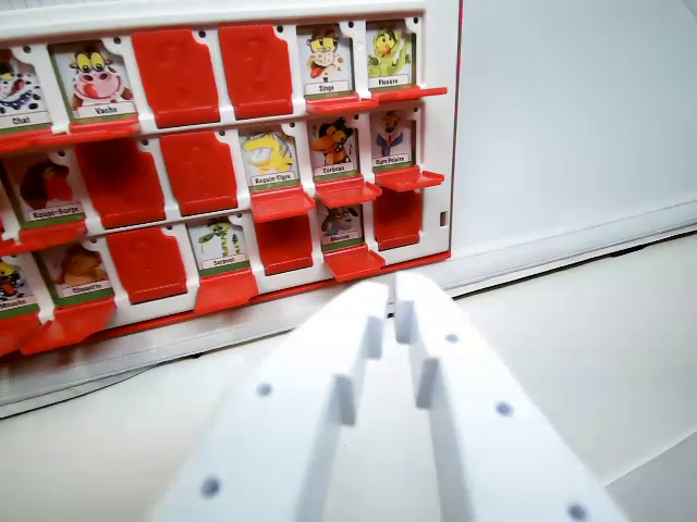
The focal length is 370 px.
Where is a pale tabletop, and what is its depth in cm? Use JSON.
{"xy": [594, 348], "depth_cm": 23.7}
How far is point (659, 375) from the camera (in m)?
0.23
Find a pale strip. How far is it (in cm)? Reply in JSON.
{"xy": [566, 241], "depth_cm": 25.8}
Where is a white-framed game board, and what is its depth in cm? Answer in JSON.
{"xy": [438, 54], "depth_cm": 18.4}
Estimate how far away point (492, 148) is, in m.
0.23
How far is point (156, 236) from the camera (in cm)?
17.7
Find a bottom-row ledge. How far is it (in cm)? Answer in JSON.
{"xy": [354, 262], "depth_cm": 20.1}
